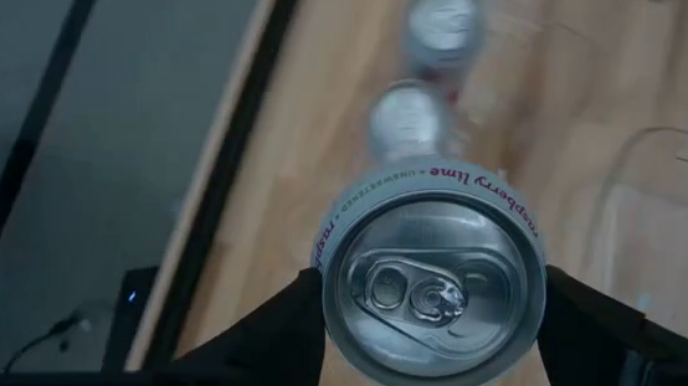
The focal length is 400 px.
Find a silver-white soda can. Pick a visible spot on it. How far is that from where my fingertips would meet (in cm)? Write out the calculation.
Where the fingertips would meet: at (419, 290), depth ≈ 11.0 cm
Silver-white soda can: at (446, 21), depth ≈ 28.6 cm
Ahead = object depth − fingertip depth = 28.6 − 11.0 = 17.6 cm
Right of the fingertips ≈ 3.6 cm
Down from the fingertips ≈ -16.1 cm
Total distance = √(ahead² + right² + down²) = √(17.6² + 3.6² + (-16.1)²) = 24.1 cm
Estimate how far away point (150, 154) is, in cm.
129.7
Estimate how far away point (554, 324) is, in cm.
8.9
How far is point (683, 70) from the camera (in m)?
0.405
